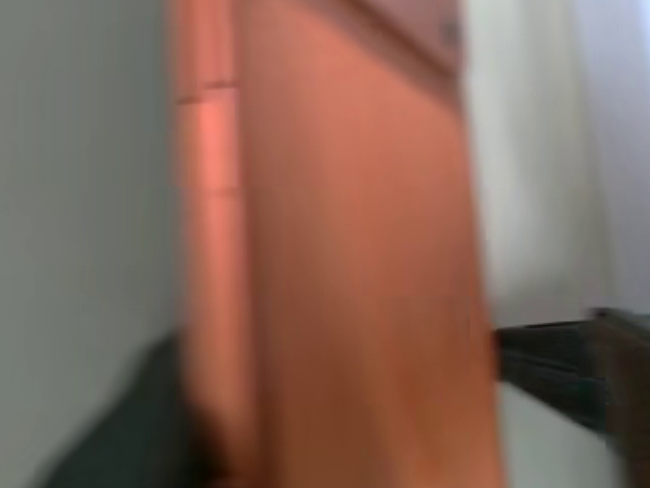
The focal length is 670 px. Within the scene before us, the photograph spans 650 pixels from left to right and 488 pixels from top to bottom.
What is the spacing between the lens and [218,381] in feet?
0.238

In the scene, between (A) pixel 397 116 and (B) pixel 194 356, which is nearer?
(B) pixel 194 356

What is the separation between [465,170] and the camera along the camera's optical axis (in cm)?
14.0

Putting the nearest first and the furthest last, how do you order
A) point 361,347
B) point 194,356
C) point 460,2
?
point 194,356, point 361,347, point 460,2

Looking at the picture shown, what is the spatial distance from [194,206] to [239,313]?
0.013 meters

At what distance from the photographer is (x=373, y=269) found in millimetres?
110

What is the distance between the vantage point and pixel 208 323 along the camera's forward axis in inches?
2.89

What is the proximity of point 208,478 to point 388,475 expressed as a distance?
0.041 m

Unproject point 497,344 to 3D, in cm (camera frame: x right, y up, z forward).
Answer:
(3.6, -2.1, 13.8)

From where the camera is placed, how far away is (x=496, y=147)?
162 mm

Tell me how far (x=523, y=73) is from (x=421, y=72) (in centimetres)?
5.4

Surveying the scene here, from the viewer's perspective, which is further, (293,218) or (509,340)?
(509,340)

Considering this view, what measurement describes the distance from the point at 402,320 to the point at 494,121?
0.071 meters

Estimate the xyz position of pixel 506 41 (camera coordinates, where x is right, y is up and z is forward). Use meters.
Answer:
(0.046, 0.052, 0.171)

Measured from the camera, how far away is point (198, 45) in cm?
7.7

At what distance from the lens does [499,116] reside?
0.164 metres

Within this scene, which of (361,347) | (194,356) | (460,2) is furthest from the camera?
(460,2)

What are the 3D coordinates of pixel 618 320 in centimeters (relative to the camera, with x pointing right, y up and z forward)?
(4.3, -1.1, 9.6)

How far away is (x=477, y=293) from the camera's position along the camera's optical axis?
0.442 feet

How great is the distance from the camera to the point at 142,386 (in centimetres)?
7.5

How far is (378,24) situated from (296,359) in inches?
2.55

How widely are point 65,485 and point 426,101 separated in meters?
0.095
